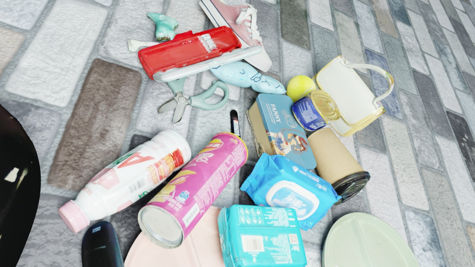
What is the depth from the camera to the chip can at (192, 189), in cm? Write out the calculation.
Edges: (148, 238), (244, 143)
Physical size across the view ≈ 20.3 cm
Apparent size = √((244 − 148)² + (238 − 143)²) = 135 px
Focal length ≈ 340 px
Distance = focal length × physical size / apparent size = 340 × 20.3 / 135 = 51.1 cm
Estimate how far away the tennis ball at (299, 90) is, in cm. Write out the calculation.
Edges: (286, 94), (311, 78)
Physical size across the view ≈ 6.7 cm
Apparent size = √((311 − 286)² + (94 − 78)²) = 30 px
Distance = focal length × physical size / apparent size = 340 × 6.7 / 30 = 75.9 cm
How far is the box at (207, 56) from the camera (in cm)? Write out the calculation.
Edges: (150, 79), (260, 45)
Physical size across the view ≈ 21.7 cm
Apparent size = √((260 − 150)² + (79 − 45)²) = 115 px
Distance = focal length × physical size / apparent size = 340 × 21.7 / 115 = 64.2 cm
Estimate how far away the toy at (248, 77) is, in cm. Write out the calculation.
Edges: (210, 69), (286, 90)
Physical size across the view ≈ 16.4 cm
Apparent size = √((286 − 210)² + (90 − 69)²) = 79 px
Distance = focal length × physical size / apparent size = 340 × 16.4 / 79 = 70.6 cm
